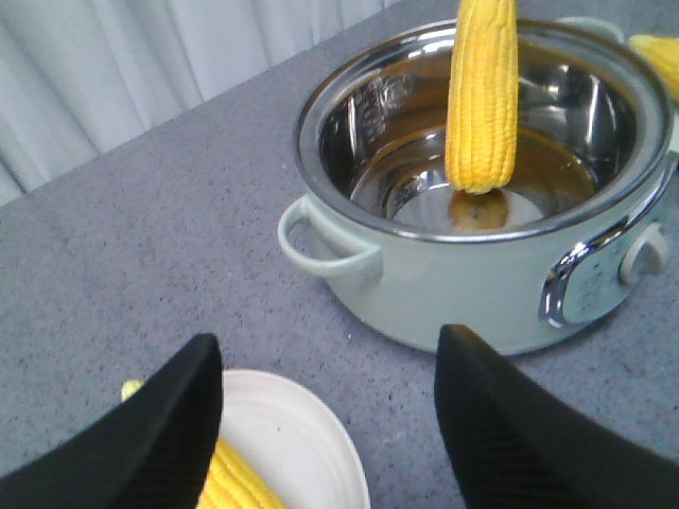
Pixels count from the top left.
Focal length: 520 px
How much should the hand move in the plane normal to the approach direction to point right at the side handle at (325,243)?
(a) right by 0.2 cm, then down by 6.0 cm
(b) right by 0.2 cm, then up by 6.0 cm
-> (a)
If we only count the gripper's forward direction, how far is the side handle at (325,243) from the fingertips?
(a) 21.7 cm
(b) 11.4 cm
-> (a)
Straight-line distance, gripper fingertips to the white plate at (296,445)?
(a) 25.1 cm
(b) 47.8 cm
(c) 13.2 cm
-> (a)
